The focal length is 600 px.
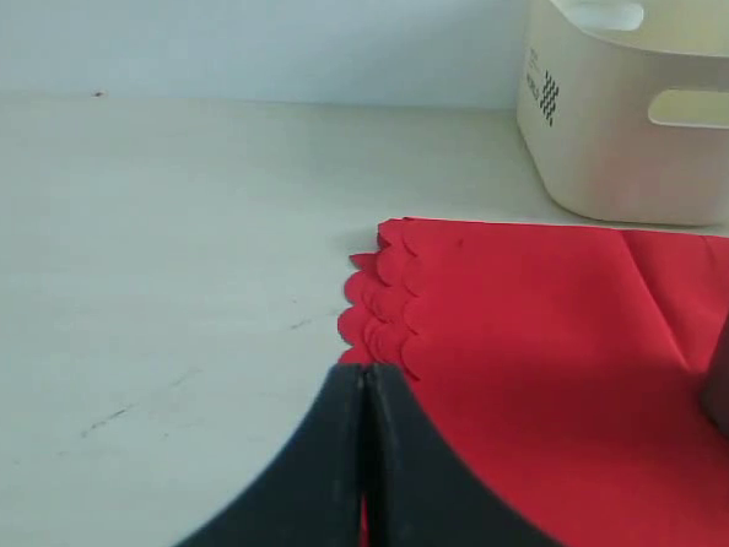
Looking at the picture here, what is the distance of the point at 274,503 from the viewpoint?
0.072m

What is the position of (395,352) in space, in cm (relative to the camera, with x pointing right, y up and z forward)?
(1.8, -4.6, 35.7)

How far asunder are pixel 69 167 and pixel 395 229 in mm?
297

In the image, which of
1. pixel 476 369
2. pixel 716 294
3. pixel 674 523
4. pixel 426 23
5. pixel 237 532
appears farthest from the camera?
pixel 426 23

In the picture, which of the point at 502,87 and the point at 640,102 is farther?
the point at 502,87

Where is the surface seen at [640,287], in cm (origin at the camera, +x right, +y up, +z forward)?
(18.5, -0.9, 40.9)

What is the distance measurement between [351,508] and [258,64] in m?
0.617

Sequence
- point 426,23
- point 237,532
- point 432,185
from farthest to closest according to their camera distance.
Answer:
1. point 426,23
2. point 432,185
3. point 237,532

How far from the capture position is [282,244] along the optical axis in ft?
1.461

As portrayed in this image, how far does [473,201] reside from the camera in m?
0.502

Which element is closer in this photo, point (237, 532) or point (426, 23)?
point (237, 532)

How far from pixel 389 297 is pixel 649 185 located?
22.2 centimetres

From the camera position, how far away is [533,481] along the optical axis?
294 mm

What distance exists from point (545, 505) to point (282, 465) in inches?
9.40

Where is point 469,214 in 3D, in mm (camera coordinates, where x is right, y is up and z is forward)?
(85, 48, 488)

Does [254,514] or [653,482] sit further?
[653,482]

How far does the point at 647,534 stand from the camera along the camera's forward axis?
0.905 feet

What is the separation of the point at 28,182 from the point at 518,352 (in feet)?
1.365

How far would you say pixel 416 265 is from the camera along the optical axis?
42.0cm

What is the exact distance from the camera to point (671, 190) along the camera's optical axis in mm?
456

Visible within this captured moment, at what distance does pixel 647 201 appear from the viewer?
0.466m

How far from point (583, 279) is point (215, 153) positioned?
13.39 inches

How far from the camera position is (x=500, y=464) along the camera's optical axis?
0.987ft
